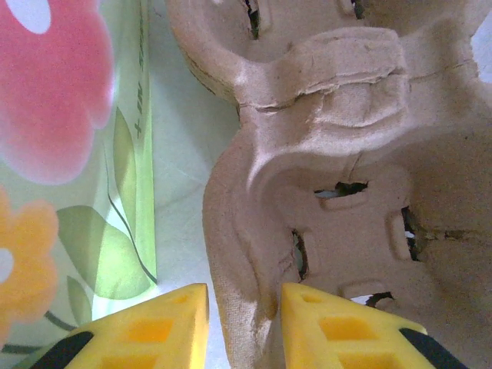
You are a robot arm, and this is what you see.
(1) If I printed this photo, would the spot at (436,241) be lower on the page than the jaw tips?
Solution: no
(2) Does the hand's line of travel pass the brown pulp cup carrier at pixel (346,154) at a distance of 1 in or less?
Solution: no
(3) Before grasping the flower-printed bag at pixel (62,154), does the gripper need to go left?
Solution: yes
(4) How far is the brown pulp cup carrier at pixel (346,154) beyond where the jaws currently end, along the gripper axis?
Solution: roughly 1.8 cm
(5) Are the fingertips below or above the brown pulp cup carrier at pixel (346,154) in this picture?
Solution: below
